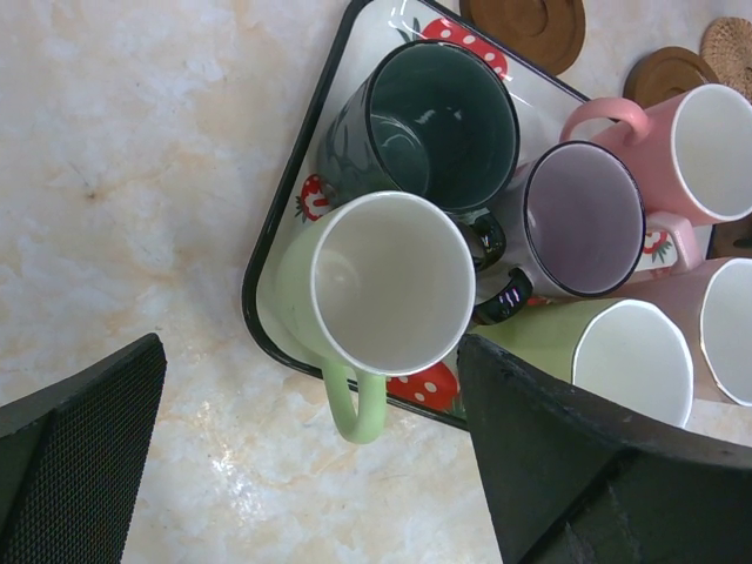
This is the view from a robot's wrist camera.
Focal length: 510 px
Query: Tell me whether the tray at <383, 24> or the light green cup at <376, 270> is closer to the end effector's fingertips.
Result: light green cup
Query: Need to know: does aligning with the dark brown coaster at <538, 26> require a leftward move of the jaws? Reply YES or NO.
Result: NO
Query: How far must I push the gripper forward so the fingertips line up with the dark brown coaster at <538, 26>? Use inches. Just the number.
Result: 12.6
